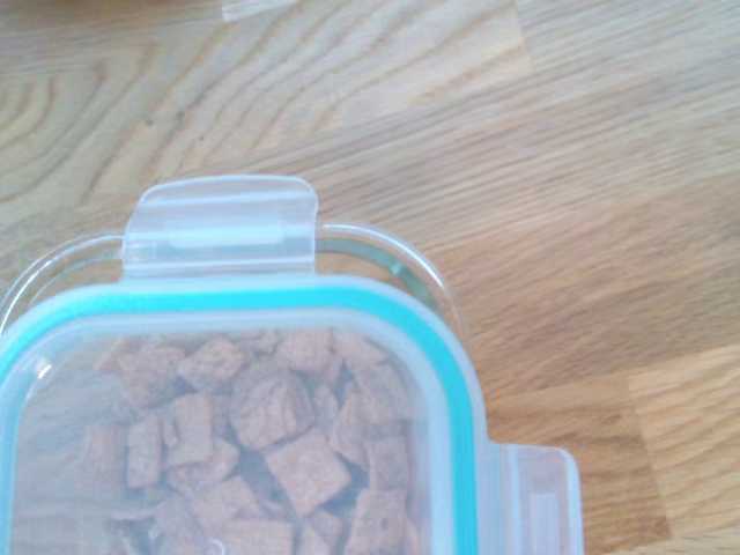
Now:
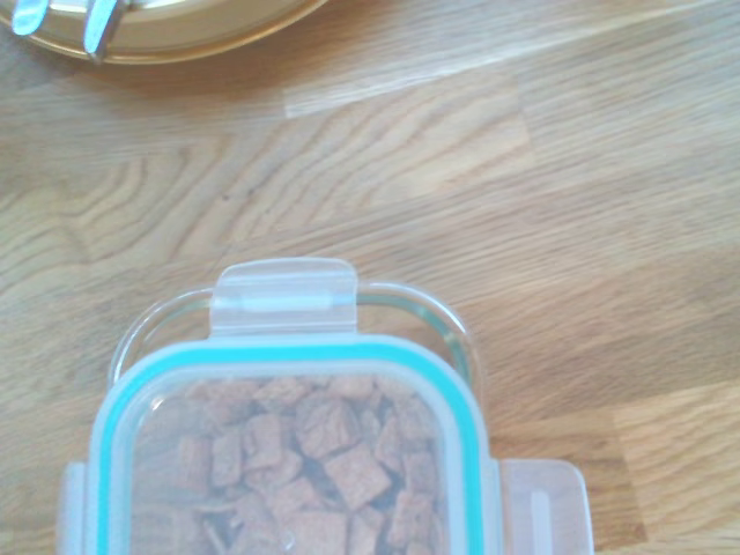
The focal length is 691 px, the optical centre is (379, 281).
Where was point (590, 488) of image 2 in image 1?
[596, 475]
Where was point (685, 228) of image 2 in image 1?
[718, 147]
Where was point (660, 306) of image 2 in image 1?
[687, 246]
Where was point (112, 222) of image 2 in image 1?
[14, 156]
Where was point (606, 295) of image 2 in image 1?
[619, 233]
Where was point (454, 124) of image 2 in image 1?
[431, 24]
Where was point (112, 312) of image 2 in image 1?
[16, 266]
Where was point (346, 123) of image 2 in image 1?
[296, 26]
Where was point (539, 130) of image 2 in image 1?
[536, 28]
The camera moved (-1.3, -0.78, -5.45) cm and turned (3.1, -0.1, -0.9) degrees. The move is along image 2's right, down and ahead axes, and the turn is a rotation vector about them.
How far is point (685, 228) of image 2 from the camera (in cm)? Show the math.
In image 1: (718, 147)
Lens distortion: small
Without the rotation = (718, 147) rotated by (-3.1, 0.1, 0.9) degrees = (718, 191)
Parallax in y = 191 - 228 = -37 px
Pixels from centre = 191 - 281 = -90 px
Depth = (focal length * move down - pixels from centre * move ahead) / parallax = (691 * (-0.78) - (-90) * (-5.45)) / (-37) = (-538.98 - 490.5) / (-37) = -1029.48 / (-37) = 27.8 cm
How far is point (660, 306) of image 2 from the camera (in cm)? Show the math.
In image 1: (687, 246)
Lens distortion: small
Without the rotation = (687, 246) rotated by (-3.1, 0.1, 0.9) degrees = (688, 288)
Parallax in x = 688 - 660 = 28 px
Pixels from centre = 688 - 379 = 309 px
Depth = (focal length * move right - pixels from centre * move ahead) / parallax = (691 * (-1.3) - 309 * (-5.45)) / 28 = (-898.3 - (-1684.05)) / 28 = 785.75 / 28 = 28.1 cm
